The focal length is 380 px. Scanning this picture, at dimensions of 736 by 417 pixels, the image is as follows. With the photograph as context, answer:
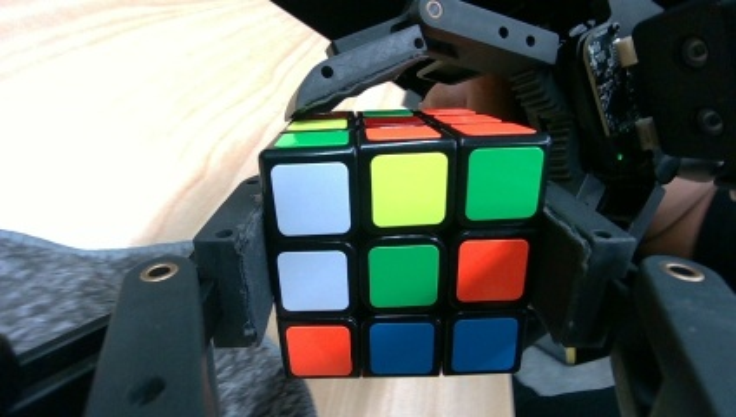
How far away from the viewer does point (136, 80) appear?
0.238 m

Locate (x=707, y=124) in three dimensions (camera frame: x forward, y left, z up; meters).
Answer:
(0.098, -0.088, 0.022)

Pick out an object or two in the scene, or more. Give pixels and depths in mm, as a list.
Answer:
- scrambled puzzle cube [403,252]: 86 mm

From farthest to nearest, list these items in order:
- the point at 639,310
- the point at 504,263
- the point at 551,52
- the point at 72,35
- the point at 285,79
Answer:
the point at 285,79
the point at 72,35
the point at 551,52
the point at 504,263
the point at 639,310

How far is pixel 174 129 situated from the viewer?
23.0cm

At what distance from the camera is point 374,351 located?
9.3 cm

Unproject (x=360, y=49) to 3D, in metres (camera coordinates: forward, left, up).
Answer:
(0.118, 0.002, 0.050)

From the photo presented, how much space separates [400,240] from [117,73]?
0.787 ft

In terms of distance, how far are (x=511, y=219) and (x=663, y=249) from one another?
36.0 centimetres

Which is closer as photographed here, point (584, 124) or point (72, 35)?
point (584, 124)

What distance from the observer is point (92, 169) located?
186 mm

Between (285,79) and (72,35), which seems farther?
(285,79)

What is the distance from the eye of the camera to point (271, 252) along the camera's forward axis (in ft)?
0.284

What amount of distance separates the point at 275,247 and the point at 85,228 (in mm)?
133

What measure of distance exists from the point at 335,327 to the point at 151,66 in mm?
247

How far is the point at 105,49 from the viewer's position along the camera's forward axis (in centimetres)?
24.1

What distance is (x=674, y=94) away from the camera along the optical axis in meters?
0.103

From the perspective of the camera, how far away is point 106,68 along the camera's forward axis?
23.2cm
